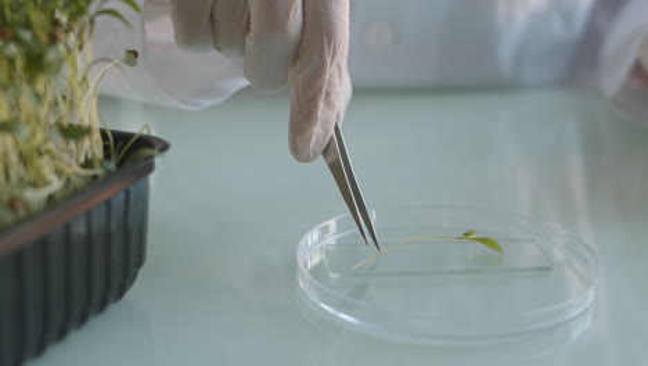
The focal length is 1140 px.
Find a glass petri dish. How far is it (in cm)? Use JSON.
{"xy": [449, 276], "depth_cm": 37.9}
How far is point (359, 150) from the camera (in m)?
0.496
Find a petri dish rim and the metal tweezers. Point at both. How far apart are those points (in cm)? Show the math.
Petri dish rim: at (546, 228), depth ≈ 40.6 cm
Metal tweezers: at (349, 183), depth ≈ 38.6 cm
Offset in the image plane ≈ 7.2 cm
Depth offset = 40.6 − 38.6 = 2.0 cm
Distance = √(offset in the image plane² + depth offset²) = √(7.2² + 2.0²) = 7.5 cm
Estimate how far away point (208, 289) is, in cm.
36.7
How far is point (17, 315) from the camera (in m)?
0.299
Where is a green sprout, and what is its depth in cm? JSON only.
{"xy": [464, 236], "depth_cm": 39.6}
